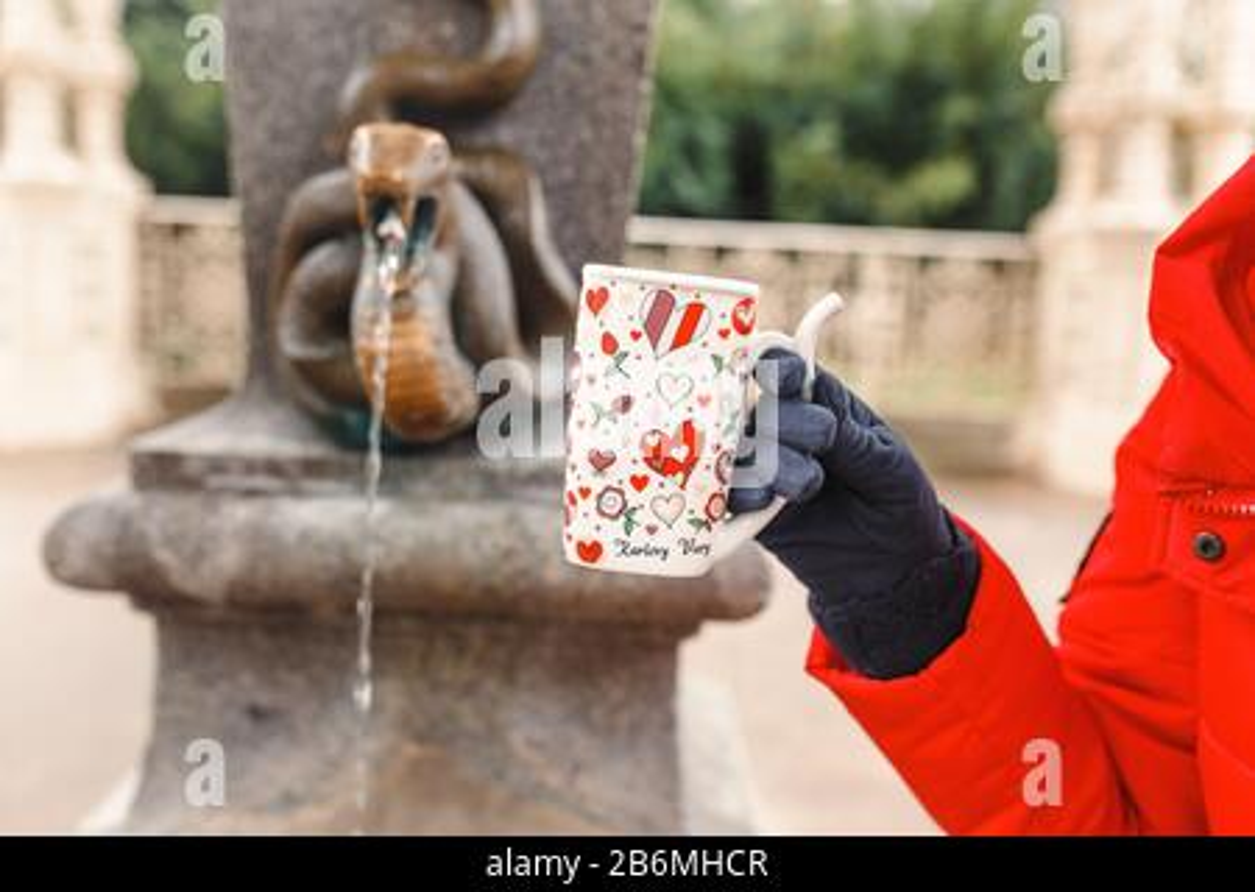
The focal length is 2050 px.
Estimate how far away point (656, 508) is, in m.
0.811
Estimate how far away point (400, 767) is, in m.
1.344
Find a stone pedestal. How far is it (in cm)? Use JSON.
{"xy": [450, 645], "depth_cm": 134.1}
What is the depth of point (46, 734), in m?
1.748
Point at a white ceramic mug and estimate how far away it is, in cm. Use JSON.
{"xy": [665, 419], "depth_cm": 80.3}
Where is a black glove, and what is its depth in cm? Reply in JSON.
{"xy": [857, 525], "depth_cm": 88.7}
